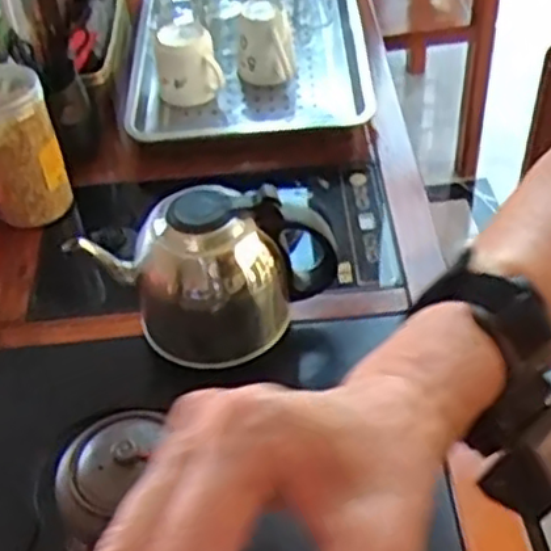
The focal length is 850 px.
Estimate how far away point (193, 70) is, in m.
0.972
